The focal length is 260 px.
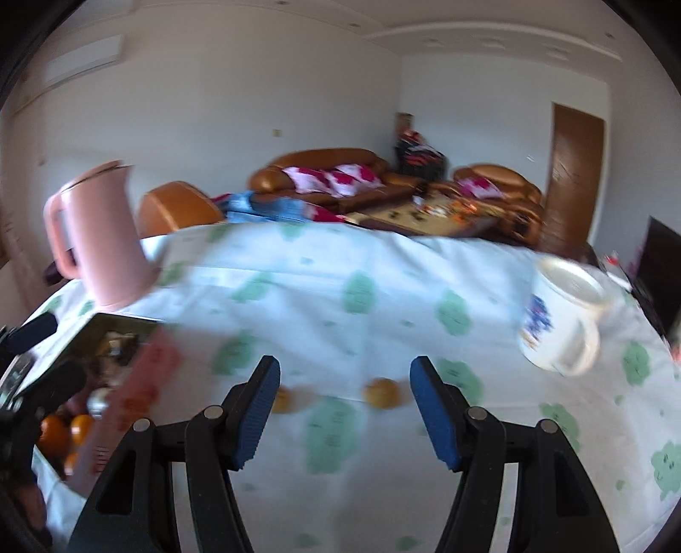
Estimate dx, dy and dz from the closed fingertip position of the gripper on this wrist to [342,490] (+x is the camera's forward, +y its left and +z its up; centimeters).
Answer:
(1.0, 0.2, -9.7)

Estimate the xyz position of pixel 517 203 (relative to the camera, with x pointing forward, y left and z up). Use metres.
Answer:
(2.558, -2.137, 1.106)

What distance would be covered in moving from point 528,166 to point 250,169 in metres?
3.725

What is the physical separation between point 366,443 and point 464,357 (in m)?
0.134

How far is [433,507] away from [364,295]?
254 mm

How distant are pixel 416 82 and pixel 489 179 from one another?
7.228 ft

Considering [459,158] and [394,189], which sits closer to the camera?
[394,189]

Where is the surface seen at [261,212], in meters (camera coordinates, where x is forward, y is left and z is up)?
(1.367, 0.460, 0.454)

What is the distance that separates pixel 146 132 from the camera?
146.7 cm

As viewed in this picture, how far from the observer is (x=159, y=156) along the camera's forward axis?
167.4cm

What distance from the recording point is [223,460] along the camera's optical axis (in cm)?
5.4

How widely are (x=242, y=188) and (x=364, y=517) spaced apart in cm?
285.0

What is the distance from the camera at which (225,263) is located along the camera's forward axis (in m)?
0.375

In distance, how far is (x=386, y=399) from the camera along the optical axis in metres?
0.188

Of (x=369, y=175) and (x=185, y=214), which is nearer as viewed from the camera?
(x=185, y=214)

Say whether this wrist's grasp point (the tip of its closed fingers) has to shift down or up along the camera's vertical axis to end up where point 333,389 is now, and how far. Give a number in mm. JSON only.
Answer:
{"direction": "down", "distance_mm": 47}

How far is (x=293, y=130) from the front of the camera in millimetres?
2581

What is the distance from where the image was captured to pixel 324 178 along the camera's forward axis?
2448 mm

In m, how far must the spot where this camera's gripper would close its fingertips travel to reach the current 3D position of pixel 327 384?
0.102

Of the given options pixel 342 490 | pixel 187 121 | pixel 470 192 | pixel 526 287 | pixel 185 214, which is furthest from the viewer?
pixel 470 192

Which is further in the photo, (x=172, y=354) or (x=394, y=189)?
(x=394, y=189)

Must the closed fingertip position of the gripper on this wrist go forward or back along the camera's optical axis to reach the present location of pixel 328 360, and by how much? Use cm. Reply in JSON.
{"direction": "forward", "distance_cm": 11.3}

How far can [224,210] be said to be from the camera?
4.186ft

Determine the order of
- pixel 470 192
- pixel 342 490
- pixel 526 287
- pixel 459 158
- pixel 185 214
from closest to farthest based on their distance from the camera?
1. pixel 342 490
2. pixel 526 287
3. pixel 185 214
4. pixel 470 192
5. pixel 459 158

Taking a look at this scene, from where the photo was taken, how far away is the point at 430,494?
0.131 meters

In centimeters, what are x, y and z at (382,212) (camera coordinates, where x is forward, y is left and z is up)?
(176.2, -27.2, 56.2)

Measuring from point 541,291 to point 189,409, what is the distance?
0.347 meters
